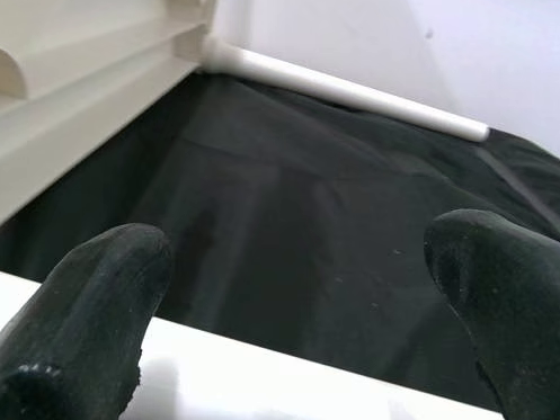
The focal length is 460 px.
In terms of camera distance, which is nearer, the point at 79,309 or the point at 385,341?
the point at 79,309

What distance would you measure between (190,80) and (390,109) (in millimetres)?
255

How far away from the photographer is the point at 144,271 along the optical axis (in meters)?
0.08

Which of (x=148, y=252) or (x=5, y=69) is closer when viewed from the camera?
(x=148, y=252)

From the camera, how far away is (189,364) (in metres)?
0.15

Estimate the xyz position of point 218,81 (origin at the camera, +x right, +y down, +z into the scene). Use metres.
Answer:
(-0.076, -0.159, 0.554)

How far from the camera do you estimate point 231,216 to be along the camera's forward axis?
285mm

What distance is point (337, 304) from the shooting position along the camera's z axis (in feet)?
0.76

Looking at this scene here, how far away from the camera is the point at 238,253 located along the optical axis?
0.25 meters

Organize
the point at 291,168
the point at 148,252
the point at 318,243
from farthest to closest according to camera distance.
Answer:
the point at 291,168 → the point at 318,243 → the point at 148,252

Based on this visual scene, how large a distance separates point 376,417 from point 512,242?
0.10 meters

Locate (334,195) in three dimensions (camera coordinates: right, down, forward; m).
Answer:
(0.041, -0.011, 0.345)

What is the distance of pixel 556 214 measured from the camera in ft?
1.46

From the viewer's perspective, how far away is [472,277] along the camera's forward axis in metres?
0.09

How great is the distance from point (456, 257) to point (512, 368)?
0.02 m

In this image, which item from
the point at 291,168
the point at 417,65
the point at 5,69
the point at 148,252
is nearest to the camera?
the point at 148,252

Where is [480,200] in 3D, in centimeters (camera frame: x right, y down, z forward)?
(17.6, -0.8, 40.7)

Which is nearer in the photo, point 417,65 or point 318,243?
point 318,243

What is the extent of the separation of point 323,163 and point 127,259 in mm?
326

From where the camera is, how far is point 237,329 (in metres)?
0.20

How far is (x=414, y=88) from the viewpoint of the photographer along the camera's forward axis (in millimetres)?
631

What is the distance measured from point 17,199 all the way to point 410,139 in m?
0.40

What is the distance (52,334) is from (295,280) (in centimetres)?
18.7
